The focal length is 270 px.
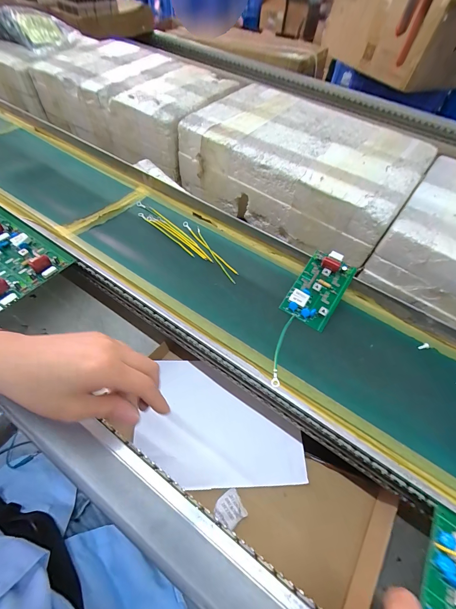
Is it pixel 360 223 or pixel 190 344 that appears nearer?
pixel 190 344

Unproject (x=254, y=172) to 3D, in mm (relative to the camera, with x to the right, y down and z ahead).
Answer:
(50, -252, 518)

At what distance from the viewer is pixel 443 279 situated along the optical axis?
1.400ft

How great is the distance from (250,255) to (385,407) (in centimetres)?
27.6

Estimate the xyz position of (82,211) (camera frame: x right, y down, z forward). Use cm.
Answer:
(-25.1, -16.1, 46.9)

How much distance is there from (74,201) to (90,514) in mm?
483

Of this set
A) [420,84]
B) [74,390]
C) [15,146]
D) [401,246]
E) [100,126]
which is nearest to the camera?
[74,390]

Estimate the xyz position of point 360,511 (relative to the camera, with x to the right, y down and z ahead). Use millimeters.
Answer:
(163, 253, 334)

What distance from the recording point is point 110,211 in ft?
1.552

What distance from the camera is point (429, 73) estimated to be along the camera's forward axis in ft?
3.565

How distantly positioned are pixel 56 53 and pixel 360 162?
86.4 cm

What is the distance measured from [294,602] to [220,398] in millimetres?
217

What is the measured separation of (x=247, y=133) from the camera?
1.809ft

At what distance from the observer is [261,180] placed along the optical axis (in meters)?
0.524

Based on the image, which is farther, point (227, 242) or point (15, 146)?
point (15, 146)

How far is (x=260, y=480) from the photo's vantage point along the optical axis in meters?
0.341

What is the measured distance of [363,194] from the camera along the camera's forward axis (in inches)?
17.60

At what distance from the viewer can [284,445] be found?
0.366m

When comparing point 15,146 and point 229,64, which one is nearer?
point 15,146

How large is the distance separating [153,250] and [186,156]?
1.022 ft

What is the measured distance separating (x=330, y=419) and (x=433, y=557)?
13.4 cm

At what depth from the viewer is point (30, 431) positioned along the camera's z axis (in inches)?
10.47

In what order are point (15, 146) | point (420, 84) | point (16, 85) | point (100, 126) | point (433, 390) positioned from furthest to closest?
1. point (420, 84)
2. point (16, 85)
3. point (100, 126)
4. point (15, 146)
5. point (433, 390)
